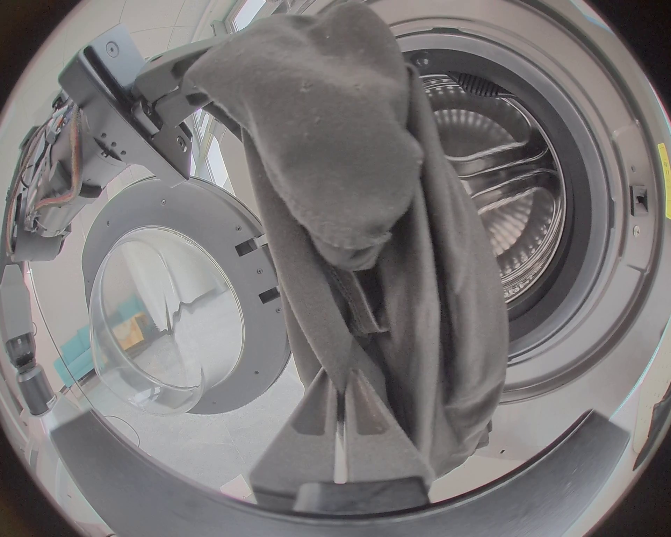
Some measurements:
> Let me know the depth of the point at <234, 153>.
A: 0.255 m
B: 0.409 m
A
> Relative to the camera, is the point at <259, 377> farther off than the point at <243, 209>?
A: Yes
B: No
A
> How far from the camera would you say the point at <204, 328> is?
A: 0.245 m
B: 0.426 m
A
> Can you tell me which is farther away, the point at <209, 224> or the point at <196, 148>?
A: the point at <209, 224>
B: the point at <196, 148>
B
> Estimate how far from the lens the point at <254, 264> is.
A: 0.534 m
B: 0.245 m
B
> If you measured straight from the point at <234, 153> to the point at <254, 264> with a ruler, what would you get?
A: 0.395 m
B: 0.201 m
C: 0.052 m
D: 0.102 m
B
